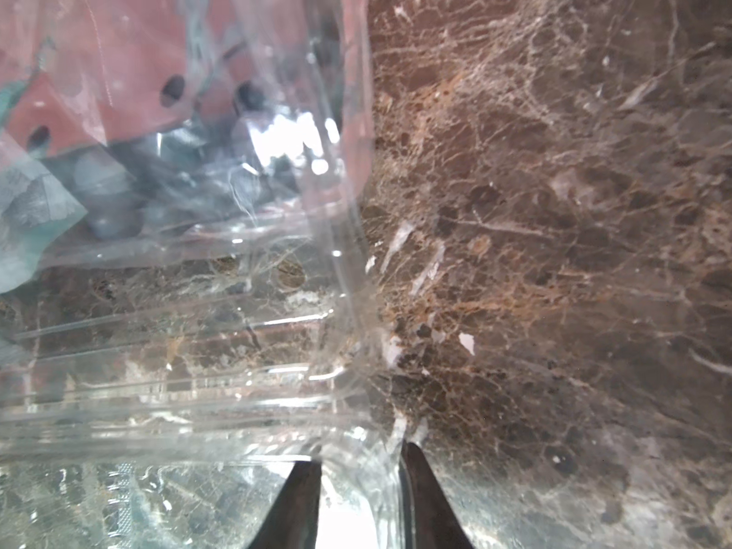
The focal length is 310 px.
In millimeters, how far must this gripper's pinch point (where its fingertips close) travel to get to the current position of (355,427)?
38

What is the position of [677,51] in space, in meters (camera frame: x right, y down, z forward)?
(0.113, -0.076, 0.117)

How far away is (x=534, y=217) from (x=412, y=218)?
0.047m

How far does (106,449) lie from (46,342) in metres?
0.079

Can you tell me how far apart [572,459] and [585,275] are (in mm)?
62

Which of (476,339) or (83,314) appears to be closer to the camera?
(476,339)

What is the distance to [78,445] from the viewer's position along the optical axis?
0.173 meters

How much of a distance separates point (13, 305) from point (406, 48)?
11.33 inches

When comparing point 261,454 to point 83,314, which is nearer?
point 261,454

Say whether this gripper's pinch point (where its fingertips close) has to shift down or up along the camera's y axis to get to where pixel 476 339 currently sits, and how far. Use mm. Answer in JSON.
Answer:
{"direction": "up", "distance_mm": 29}

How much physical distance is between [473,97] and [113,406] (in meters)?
0.238

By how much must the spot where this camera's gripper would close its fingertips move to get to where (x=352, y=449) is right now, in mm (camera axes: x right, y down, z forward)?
(-3, 17, 36)

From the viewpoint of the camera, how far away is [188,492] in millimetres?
150

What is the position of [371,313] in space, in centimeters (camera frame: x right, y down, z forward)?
(0.2, 1.6, 13.5)

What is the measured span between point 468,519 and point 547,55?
0.174 m

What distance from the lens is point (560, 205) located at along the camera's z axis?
0.121 m

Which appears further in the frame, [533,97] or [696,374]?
[533,97]

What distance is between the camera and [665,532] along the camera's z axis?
102 mm

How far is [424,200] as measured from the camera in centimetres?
13.5

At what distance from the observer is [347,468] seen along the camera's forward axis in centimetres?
13.0

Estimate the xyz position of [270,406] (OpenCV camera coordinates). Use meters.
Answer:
(-0.045, 0.058, 0.143)

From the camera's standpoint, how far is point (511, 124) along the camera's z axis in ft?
0.423

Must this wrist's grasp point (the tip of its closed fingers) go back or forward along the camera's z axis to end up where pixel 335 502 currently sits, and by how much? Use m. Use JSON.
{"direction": "forward", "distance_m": 0.036}

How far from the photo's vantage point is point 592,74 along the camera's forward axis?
124mm

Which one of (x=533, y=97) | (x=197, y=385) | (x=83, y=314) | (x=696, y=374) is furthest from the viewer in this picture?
(x=83, y=314)

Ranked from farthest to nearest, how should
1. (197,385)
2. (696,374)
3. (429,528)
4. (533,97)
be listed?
(197,385), (533,97), (696,374), (429,528)

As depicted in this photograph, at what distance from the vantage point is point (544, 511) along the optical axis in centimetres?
11.1
